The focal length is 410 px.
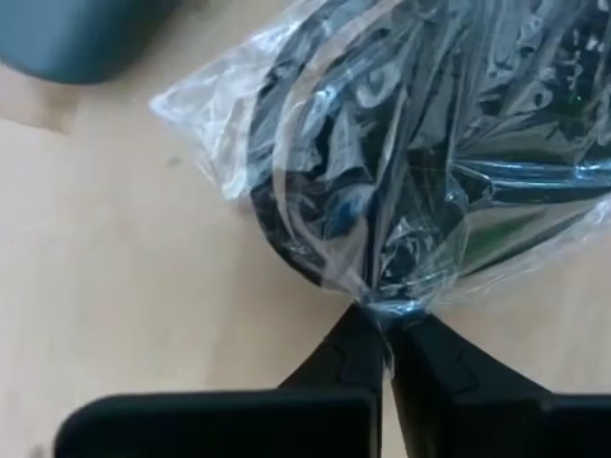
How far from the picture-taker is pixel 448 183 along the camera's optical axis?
0.086m

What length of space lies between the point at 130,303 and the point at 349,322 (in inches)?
2.21

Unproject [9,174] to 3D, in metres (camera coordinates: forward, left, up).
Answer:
(0.102, 0.068, 0.013)

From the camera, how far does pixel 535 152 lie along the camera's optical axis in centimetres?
8.7

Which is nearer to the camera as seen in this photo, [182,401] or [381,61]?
[182,401]

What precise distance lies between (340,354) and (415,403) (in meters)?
0.018

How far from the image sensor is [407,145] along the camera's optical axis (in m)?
0.084

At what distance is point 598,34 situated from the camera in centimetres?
8.2

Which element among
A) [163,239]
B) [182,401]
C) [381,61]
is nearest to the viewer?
[182,401]

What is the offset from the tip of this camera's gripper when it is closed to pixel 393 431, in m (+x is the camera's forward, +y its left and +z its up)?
(0.002, -0.004, -0.035)

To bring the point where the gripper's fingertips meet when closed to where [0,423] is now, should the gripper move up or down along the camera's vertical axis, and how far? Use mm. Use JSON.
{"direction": "down", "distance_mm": 28}

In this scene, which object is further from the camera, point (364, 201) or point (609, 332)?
point (609, 332)

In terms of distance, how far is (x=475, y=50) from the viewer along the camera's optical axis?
82mm

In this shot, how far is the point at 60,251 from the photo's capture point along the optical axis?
10.4 cm

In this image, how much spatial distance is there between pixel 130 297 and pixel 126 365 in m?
0.018

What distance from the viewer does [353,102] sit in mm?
83

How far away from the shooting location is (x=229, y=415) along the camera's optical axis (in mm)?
36

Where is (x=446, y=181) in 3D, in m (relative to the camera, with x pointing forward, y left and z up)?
(0.086, -0.030, 0.010)

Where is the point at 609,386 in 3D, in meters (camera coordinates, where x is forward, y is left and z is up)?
(0.107, -0.085, -0.044)

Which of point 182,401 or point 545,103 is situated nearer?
point 182,401

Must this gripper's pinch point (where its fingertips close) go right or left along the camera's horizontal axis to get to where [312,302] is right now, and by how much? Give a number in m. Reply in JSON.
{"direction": "left", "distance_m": 0.018}

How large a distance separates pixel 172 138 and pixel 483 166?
7.1cm

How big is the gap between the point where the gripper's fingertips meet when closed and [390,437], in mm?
37

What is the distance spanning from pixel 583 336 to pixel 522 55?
76 mm

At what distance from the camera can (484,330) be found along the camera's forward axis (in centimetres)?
10.6

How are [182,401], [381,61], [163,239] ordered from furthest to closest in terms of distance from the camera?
[163,239], [381,61], [182,401]

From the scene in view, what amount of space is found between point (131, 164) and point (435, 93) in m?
0.071
